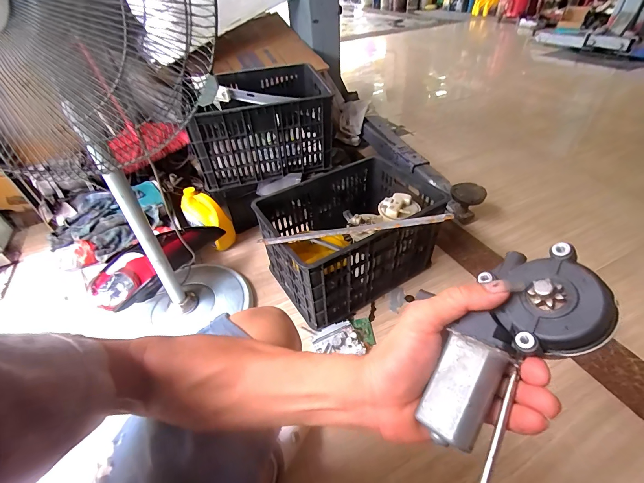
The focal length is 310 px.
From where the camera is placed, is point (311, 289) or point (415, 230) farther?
point (415, 230)

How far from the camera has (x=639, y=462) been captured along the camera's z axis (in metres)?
0.620

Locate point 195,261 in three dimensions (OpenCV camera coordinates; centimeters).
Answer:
(-46.4, 7.4, 112.6)

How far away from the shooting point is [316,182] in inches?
40.55

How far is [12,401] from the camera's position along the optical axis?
197mm

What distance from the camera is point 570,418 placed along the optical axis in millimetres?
682

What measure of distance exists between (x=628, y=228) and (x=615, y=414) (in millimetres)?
802

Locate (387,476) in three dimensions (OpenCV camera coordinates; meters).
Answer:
(0.134, 0.476, 0.623)

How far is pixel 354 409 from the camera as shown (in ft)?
0.757

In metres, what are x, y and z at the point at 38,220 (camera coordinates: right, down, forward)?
(-1.196, -0.089, 1.295)

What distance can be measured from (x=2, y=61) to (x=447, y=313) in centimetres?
60.8

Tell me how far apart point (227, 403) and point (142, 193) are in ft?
3.585

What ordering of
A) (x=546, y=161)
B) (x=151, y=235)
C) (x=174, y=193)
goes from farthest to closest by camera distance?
1. (x=546, y=161)
2. (x=174, y=193)
3. (x=151, y=235)

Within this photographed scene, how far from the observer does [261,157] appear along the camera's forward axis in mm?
1115

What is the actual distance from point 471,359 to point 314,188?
2.943 ft

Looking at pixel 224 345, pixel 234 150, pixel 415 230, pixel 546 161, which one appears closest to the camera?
pixel 224 345

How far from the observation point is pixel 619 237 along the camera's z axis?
1113 mm

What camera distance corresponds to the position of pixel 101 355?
0.809 ft

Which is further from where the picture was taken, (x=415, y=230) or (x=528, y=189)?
(x=528, y=189)

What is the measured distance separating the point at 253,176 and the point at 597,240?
127.8 cm

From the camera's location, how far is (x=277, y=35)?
170.1cm

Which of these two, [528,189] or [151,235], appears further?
[528,189]

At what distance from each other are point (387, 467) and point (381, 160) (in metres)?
0.901
